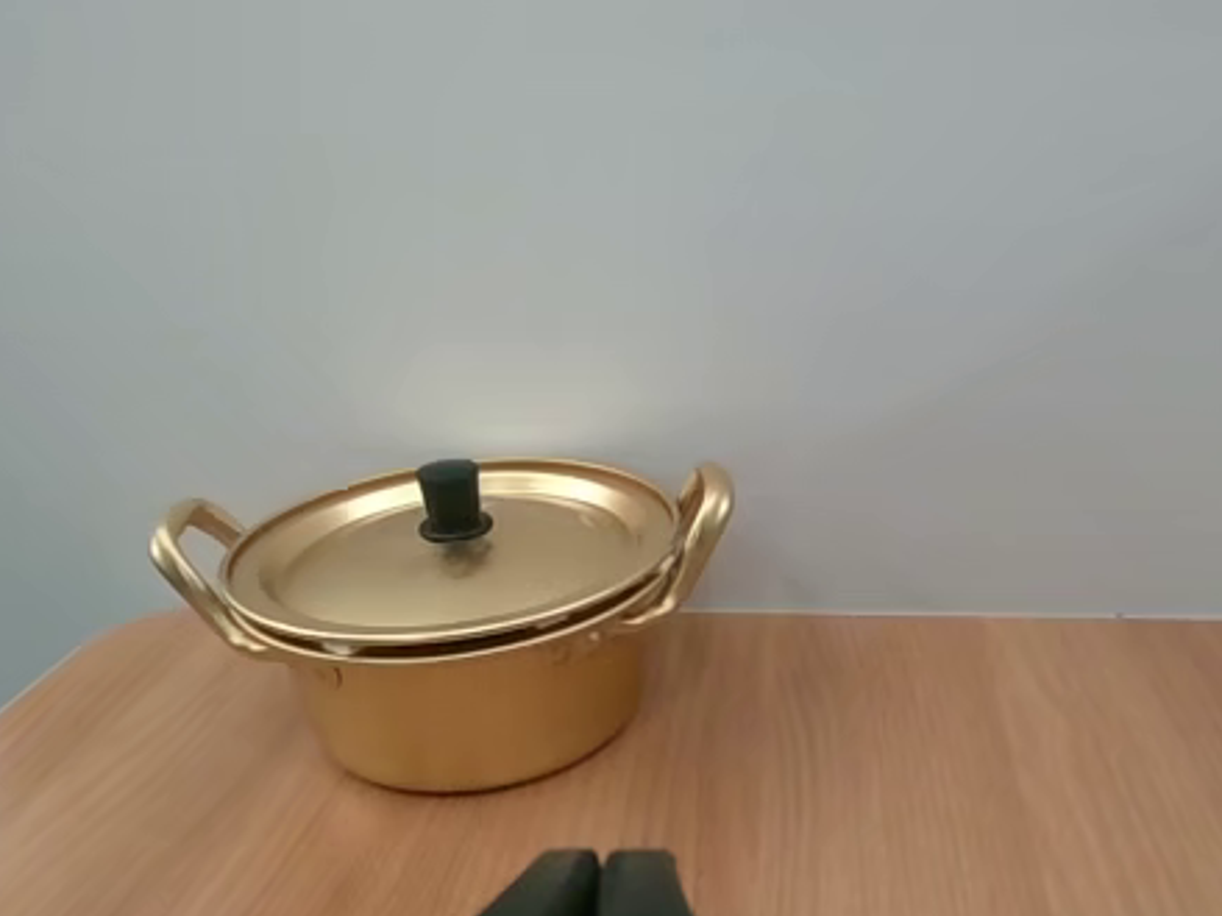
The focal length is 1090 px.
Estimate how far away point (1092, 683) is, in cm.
44.3
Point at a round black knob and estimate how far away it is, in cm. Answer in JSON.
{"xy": [446, 483], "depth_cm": 39.8}
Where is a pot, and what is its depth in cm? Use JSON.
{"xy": [460, 611], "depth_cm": 35.7}
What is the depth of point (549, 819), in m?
0.376
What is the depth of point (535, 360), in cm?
46.4
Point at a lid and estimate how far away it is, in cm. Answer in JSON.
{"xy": [446, 552], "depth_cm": 40.3}
